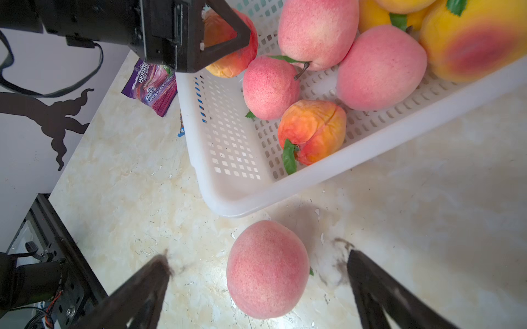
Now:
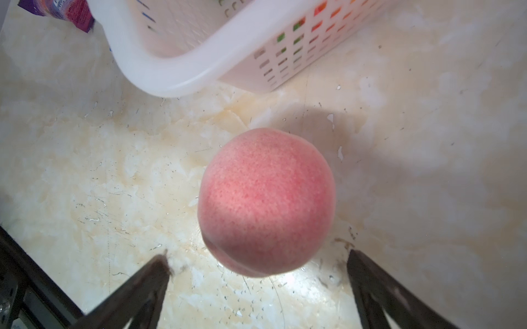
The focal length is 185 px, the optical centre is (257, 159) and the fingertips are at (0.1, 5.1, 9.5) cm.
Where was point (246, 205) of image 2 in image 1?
[253, 275]
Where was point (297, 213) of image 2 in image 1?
[279, 284]
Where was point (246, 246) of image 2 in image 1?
[252, 298]
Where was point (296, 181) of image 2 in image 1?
[281, 265]
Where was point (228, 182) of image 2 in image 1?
[246, 260]
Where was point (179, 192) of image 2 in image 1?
[210, 244]
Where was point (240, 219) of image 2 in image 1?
[250, 282]
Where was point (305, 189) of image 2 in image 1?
[285, 270]
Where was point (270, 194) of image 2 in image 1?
[266, 271]
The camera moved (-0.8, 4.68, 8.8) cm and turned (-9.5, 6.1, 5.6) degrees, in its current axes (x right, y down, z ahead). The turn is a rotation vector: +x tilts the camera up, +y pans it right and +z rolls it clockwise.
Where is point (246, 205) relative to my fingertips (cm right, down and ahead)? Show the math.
In image 1: (253, 275)
Lens distortion: small, but non-square pixels can throw off triangulation
Depth by eye ≈ 8.1 cm
Right of the camera = (x - centre x) * depth / focal length = (246 - 257) * 8.1 / 185 = -0.5 cm
Down from the camera = (y - centre y) * depth / focal length = (205 - 159) * 8.1 / 185 = 2.0 cm
Offset = (right, down, depth) - fingertips = (-0.5, 2.0, 8.1) - (0.1, 5.1, 9.5) = (-0.6, -3.1, -1.4) cm
Between the fingers? no
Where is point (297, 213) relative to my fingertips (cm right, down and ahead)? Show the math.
In image 1: (279, 284)
Lens distortion: small, but non-square pixels can throw off triangulation
Depth by eye ≈ 8.1 cm
Right of the camera ≈ 1.8 cm
Down from the camera ≈ 2.2 cm
Offset = (right, down, depth) - fingertips = (1.8, 2.2, 8.1) - (0.1, 5.1, 9.5) = (1.7, -2.9, -1.4) cm
Between the fingers? no
